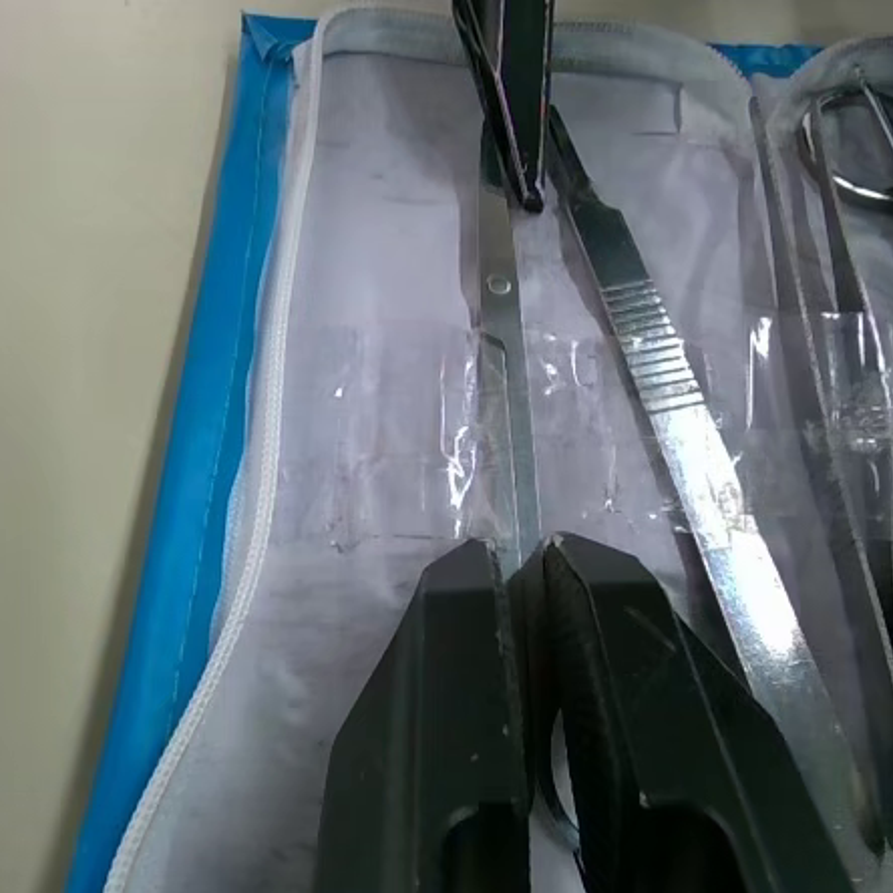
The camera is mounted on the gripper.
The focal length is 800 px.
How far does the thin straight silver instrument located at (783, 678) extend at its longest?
Approx. 0.122 metres.

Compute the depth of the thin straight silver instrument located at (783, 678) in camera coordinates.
Approx. 0.093 metres.

